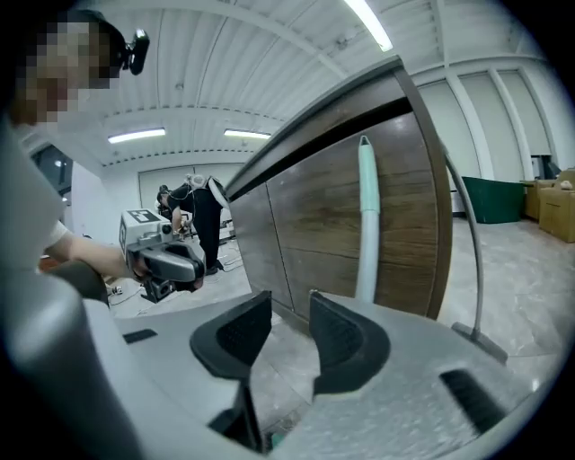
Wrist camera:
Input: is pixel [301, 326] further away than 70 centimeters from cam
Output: no
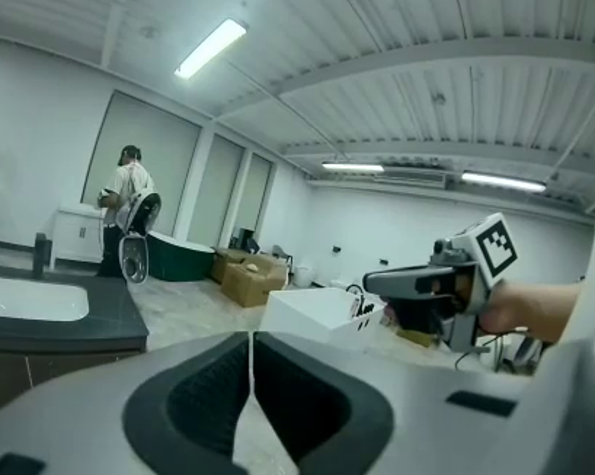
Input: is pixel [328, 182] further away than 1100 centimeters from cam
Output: no
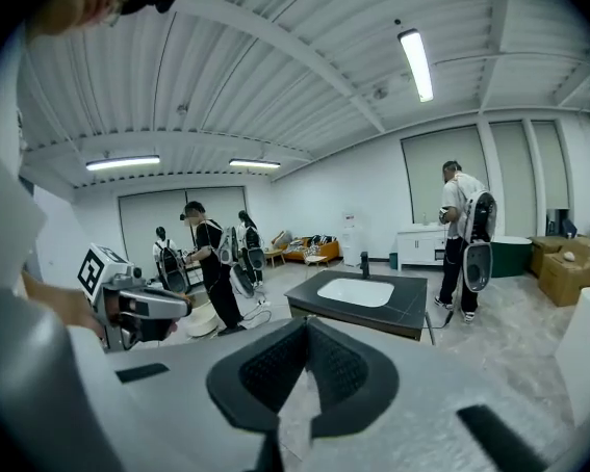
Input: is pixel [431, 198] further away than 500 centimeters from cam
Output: no
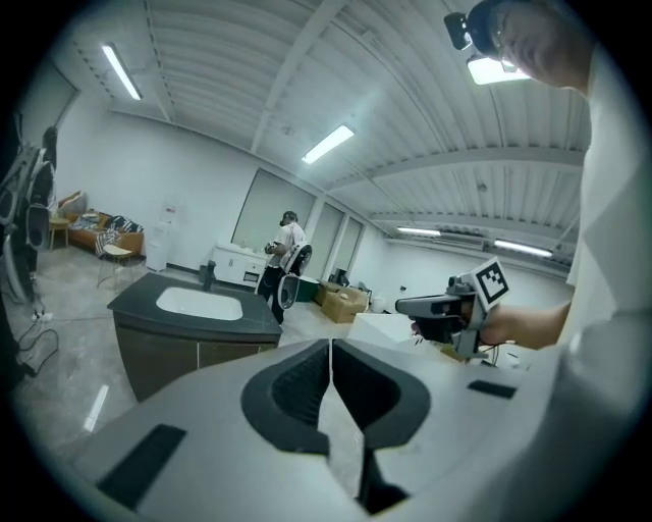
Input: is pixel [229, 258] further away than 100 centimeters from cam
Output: yes
